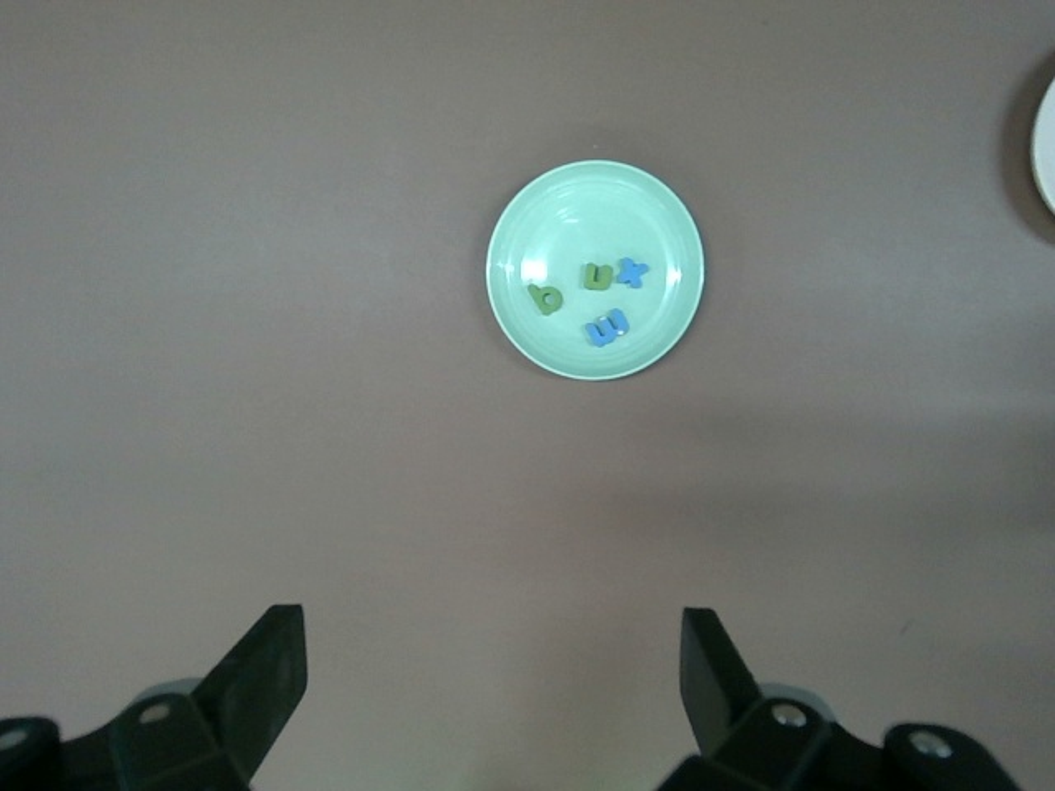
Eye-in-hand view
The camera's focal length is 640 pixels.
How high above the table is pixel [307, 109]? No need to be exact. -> 0 mm.
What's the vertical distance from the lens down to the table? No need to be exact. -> 624 mm.
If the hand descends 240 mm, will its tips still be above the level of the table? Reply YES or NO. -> YES.
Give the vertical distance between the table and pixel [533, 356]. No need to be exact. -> 23 mm.
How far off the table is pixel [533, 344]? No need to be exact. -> 16 mm.
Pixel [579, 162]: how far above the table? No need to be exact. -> 25 mm.
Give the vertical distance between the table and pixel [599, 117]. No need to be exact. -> 0 mm.
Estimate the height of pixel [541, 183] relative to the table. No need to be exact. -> 21 mm.
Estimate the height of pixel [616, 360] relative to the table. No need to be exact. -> 17 mm.
